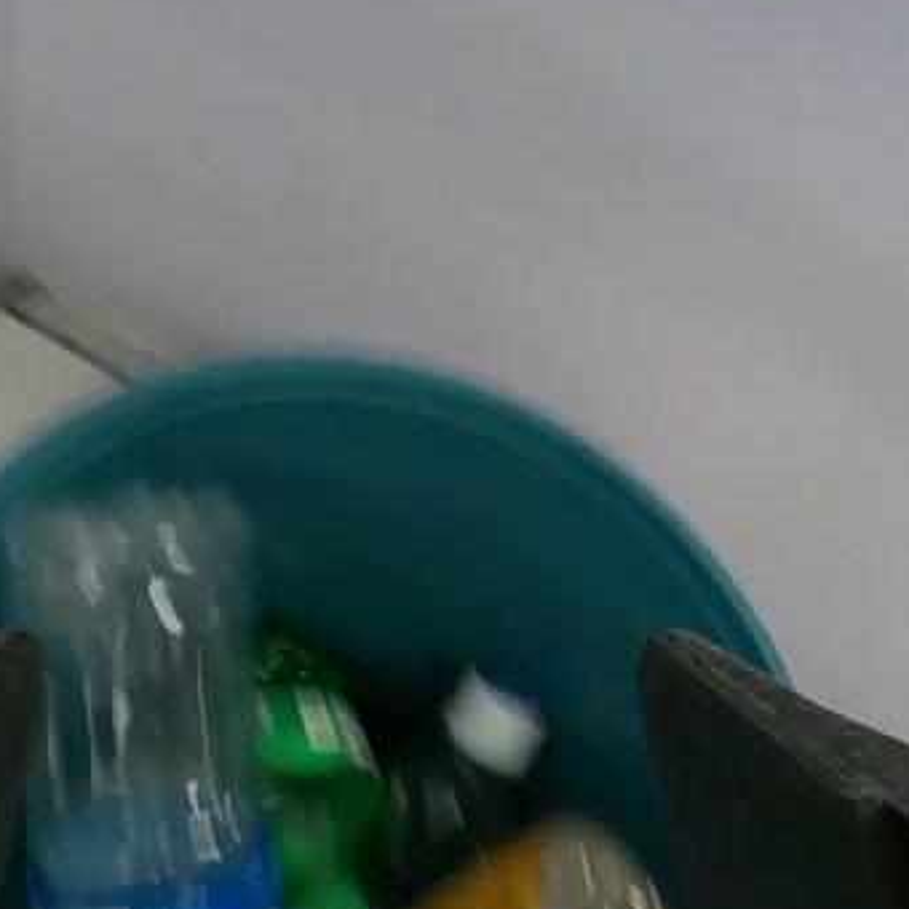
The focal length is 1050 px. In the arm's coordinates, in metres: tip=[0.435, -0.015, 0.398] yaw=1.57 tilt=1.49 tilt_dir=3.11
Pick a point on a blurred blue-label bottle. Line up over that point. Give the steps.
Blurred blue-label bottle: at (148, 896)
Going straight down, the gripper lands at: (176, 900)
Offset right in the image ≈ -0.007 m
Offset up in the image ≈ 0.000 m
Image right, in the arm's axes = (cos(yaw), sin(yaw)) = (cos(1.57), sin(1.57)) = (0.001, 1.000)
Image up, in the arm's axes = (-sin(yaw), cos(yaw)) = (-1.000, 0.001)
Move = offset right × image right + offset up × image up = -0.007 × (0.001, 1.000) + 0.000 × (-1.000, 0.001) = (0.000, -0.007) m
Target = tip + move = (0.435, -0.015) + (0.000, -0.007) = (0.435, -0.022) m
Distance to move = √(0.000² + (-0.007)²) = 0.007 m
Lined up already (within 0.02 m)? 0.007 < 0.02, so yes
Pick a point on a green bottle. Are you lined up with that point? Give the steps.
Green bottle: at (311, 816)
Going straight down, the gripper lands at: (176, 900)
Offset right in the image ≈ 0.050 m
Offset up in the image ≈ 0.046 m
Image right, in the arm's axes = (cos(yaw), sin(yaw)) = (cos(1.57), sin(1.57)) = (0.001, 1.000)
Image up, in the arm's axes = (-sin(yaw), cos(yaw)) = (-1.000, 0.001)
Move = offset right × image right + offset up × image up = 0.050 × (0.001, 1.000) + 0.046 × (-1.000, 0.001) = (-0.046, 0.050) m
Target = tip + move = (0.435, -0.015) + (-0.046, 0.050) = (0.389, 0.035) m
Distance to move = √((-0.046)² + 0.050²) = 0.068 m
Lined up (within 0.02 m)? 0.068 ≥ 0.02, so no
